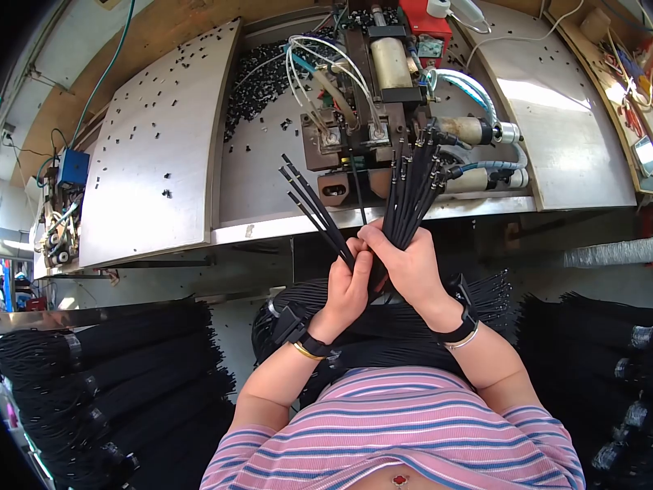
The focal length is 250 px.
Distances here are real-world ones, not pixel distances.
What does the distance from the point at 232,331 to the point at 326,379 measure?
0.86m

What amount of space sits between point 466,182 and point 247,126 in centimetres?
44.8

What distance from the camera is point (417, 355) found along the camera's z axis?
380 millimetres

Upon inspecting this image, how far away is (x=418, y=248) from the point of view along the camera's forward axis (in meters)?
0.26

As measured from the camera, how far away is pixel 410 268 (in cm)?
25.5

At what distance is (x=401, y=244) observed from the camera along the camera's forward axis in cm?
26.4

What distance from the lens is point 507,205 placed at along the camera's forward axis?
11.63 inches

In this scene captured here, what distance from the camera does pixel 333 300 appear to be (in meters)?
0.32

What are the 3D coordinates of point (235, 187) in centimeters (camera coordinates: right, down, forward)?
(-18.1, -11.3, 46.6)

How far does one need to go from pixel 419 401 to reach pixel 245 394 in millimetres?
281

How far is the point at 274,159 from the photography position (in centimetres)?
46.5

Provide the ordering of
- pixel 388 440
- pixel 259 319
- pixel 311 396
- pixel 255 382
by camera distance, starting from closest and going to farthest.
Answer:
pixel 388 440 < pixel 255 382 < pixel 311 396 < pixel 259 319

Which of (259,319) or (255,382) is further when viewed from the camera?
(259,319)

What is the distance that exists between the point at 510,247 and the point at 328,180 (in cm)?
101.5

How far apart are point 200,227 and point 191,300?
58.1cm

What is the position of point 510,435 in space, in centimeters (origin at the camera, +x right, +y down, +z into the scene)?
(17.0, 18.3, 13.5)

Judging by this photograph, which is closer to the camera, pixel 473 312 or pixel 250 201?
pixel 473 312

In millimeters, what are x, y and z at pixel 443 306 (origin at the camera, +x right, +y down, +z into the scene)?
(134, 71, 260)

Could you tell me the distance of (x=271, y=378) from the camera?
34.1 cm

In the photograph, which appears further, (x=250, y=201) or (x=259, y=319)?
(x=259, y=319)

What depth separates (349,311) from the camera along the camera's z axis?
0.31m

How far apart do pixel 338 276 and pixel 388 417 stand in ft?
0.58

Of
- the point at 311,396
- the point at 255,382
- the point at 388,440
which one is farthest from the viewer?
the point at 311,396
